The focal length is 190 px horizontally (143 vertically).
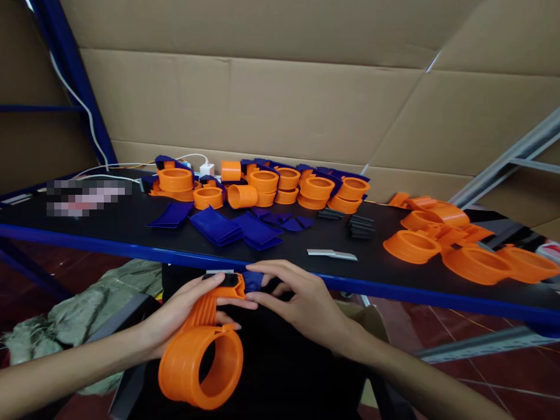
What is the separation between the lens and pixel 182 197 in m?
0.448

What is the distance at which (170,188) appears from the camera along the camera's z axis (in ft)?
1.280

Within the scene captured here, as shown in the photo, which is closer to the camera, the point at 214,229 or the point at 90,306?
the point at 214,229

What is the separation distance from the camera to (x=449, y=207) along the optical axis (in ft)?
1.861

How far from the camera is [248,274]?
280 millimetres

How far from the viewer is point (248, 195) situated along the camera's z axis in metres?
0.417

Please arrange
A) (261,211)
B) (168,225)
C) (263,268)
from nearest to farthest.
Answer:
(263,268) → (168,225) → (261,211)

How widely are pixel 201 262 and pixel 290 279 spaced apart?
0.153 meters

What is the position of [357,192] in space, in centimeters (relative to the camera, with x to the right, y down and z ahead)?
(20.2, -6.3, 54.9)

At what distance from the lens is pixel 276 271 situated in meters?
0.252

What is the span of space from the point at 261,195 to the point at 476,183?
62.2 cm

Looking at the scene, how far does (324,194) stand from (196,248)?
35.6cm

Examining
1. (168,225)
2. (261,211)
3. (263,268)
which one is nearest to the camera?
(263,268)

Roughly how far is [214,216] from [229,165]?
0.170 m

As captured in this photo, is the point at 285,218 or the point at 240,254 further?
the point at 285,218

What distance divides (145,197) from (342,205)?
0.540 m

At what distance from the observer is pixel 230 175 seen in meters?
0.437

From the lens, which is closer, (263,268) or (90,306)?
(263,268)

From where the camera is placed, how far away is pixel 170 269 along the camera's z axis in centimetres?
45.7

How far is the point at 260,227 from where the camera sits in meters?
0.386

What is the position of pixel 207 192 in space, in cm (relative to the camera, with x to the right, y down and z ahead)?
(-18.7, -6.0, 45.6)

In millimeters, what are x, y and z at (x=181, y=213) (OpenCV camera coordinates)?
(-213, 12, 374)

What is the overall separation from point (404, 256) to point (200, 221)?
0.425 m
